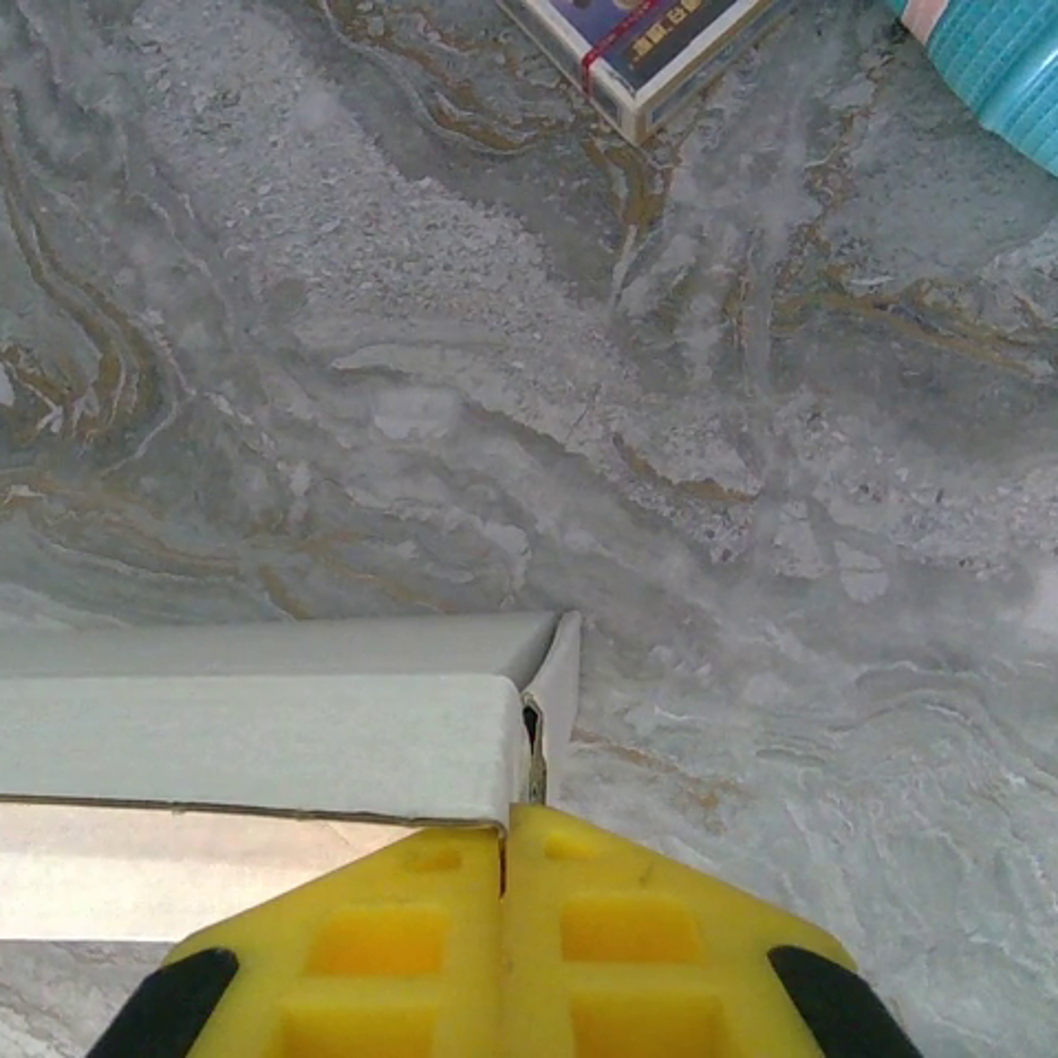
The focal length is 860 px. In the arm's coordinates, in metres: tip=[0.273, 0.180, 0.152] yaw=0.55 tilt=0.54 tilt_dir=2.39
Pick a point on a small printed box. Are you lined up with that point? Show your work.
Small printed box: at (633, 45)
Where the gripper would land: (579, 702)
Gap right in the image ≈ 0.019 m
Gap up in the image ≈ 0.165 m
Image right, in the arm's axes = (cos(yaw), sin(yaw)) = (cos(0.55), sin(0.55)) = (0.853, 0.523)
Image up, in the arm's axes = (-sin(yaw), cos(yaw)) = (-0.523, 0.853)
Move = gap right * image right + gap up * image up = 0.019 * (0.853, 0.523) + 0.165 * (-0.523, 0.853) = (-0.070, 0.151) m
New position = tip + move = (0.273, 0.180) + (-0.070, 0.151) = (0.203, 0.331) m
Length of the move = sqrt((-0.070)^2 + 0.151^2) = 0.166 m
Lined up (within 0.02 m)? 0.166 >= 0.02, so no
